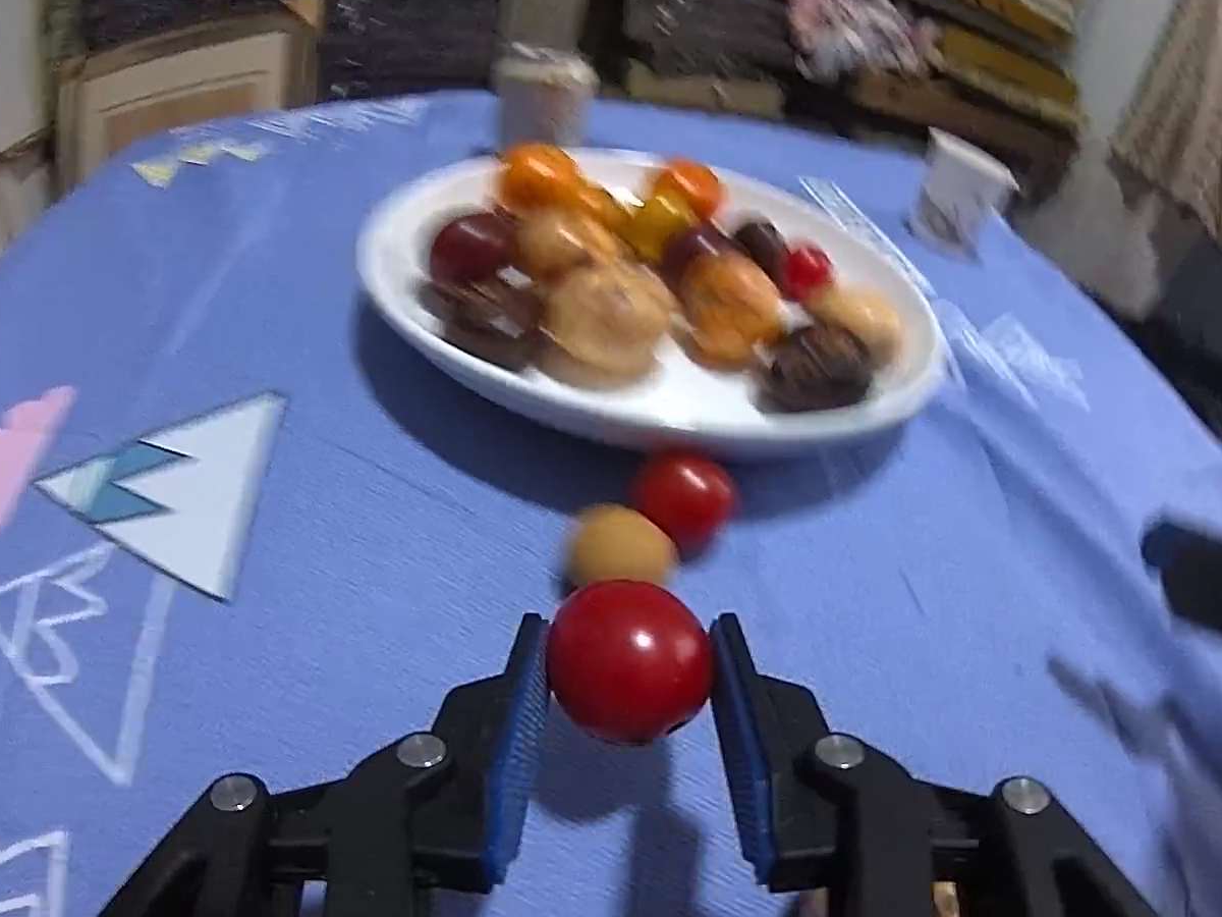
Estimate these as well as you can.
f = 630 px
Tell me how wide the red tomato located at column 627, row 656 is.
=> approximately 2.9 cm
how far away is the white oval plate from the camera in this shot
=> approximately 26.1 cm
